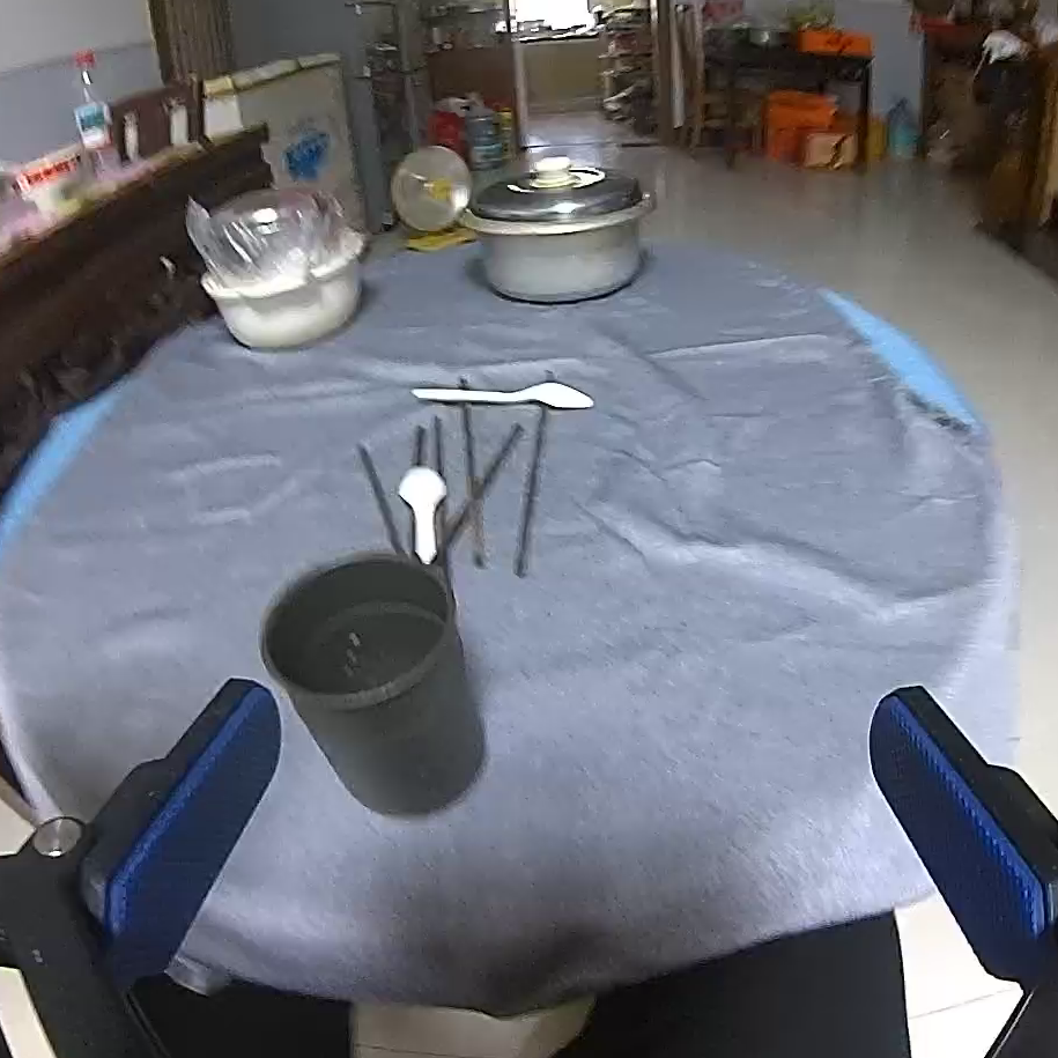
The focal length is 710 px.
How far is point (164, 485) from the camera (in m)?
0.522
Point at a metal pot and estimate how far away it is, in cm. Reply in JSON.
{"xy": [560, 228], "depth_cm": 67.8}
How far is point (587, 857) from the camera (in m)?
0.278
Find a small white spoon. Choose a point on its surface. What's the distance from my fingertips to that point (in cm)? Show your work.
Where the fingertips would meet: at (576, 673), depth ≈ 12.9 cm
Small white spoon: at (554, 396), depth ≈ 58.8 cm
Ahead = object depth − fingertip depth = 58.8 − 12.9 = 45.9 cm
Right of the fingertips ≈ -1.4 cm
Down from the fingertips ≈ -10.4 cm
Distance = √(ahead² + right² + down²) = √(45.9² + (-1.4)² + (-10.4)²) = 47.1 cm
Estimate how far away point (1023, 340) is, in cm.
193.4
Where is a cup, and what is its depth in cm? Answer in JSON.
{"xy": [361, 641], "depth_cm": 29.6}
